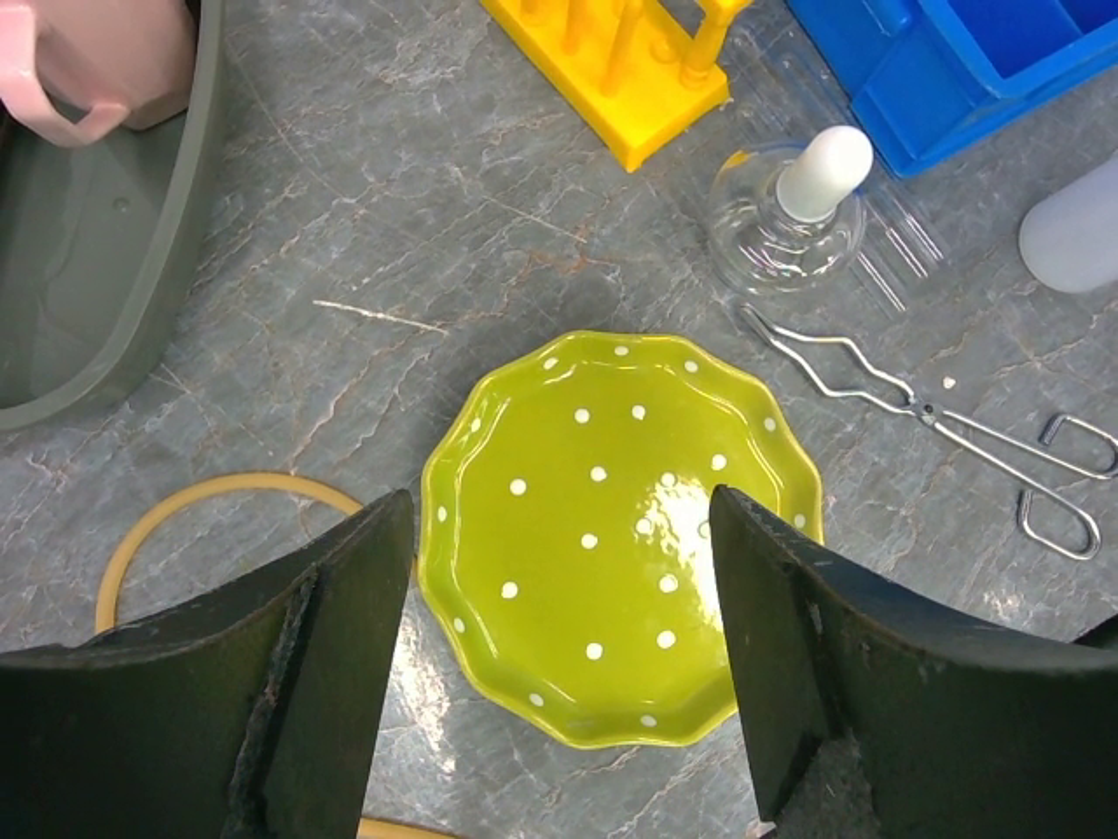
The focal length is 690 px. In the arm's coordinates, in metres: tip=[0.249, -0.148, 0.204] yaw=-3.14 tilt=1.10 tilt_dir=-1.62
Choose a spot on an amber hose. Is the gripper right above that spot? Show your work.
Amber hose: at (241, 481)
Going straight down, the gripper lands at: (530, 543)
Error right in the picture ~ -0.138 m
Error up in the picture ~ 0.028 m
Picture right, in the arm's axes = (cos(yaw), sin(yaw)) = (cos(-3.14), sin(-3.14)) = (-1.000, -0.002)
Picture up, in the arm's axes = (-sin(yaw), cos(yaw)) = (0.002, -1.000)
Move = error right * picture right + error up * picture up = -0.138 * (-1.000, -0.002) + 0.028 * (0.002, -1.000) = (0.138, -0.028) m
New position = tip + move = (0.249, -0.148) + (0.138, -0.028) = (0.387, -0.176) m
Distance to move = sqrt(0.138**2 + (-0.028)**2) = 0.141 m
Lined up (within 0.02 m)? 0.141 >= 0.02, so no
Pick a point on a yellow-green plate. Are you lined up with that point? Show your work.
Yellow-green plate: at (584, 455)
Going straight down, the gripper lands at: (530, 543)
Error right in the picture ~ 0.026 m
Error up in the picture ~ 0.042 m
Picture right, in the arm's axes = (cos(yaw), sin(yaw)) = (cos(-3.14), sin(-3.14)) = (-1.000, -0.002)
Picture up, in the arm's axes = (-sin(yaw), cos(yaw)) = (0.002, -1.000)
Move = error right * picture right + error up * picture up = 0.026 * (-1.000, -0.002) + 0.042 * (0.002, -1.000) = (-0.026, -0.042) m
New position = tip + move = (0.249, -0.148) + (-0.026, -0.042) = (0.223, -0.190) m
Distance to move = sqrt((-0.026)**2 + (-0.042)**2) = 0.049 m
Lined up (within 0.02 m)? 0.049 >= 0.02, so no
